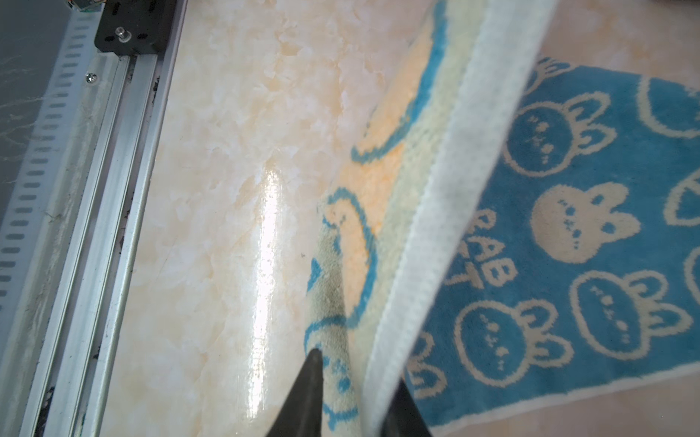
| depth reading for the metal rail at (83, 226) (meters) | 0.210 |
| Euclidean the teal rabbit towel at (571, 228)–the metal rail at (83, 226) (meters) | 0.384 |
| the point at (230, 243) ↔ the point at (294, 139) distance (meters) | 0.096 |
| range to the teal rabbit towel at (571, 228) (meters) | 0.177 |
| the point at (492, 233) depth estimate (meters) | 0.180 |
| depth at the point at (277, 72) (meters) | 0.231 |
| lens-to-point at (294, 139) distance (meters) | 0.214 |
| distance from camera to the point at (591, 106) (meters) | 0.182 |
